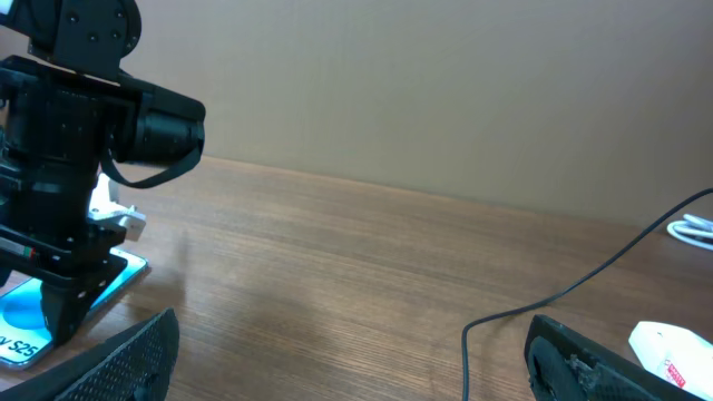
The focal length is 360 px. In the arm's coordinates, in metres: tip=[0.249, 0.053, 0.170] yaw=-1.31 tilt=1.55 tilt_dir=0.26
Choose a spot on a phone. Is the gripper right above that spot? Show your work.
Phone: at (26, 339)
Where the gripper would land: below the image
Error right in the image ≈ -0.254 m
Error up in the image ≈ 0.138 m
Image right, in the arm's axes = (cos(yaw), sin(yaw)) = (cos(-1.31), sin(-1.31)) = (0.258, -0.966)
Image up, in the arm's axes = (-sin(yaw), cos(yaw)) = (0.966, 0.258)
Move = error right × image right + error up × image up = -0.254 × (0.258, -0.966) + 0.138 × (0.966, 0.258) = (0.068, 0.281) m
Goal = tip + move = (0.249, 0.053) + (0.068, 0.281) = (0.317, 0.334) m
Distance to move = √(0.068² + 0.281²) = 0.289 m
Lined up (within 0.02 m)? 0.289 ≥ 0.02, so no
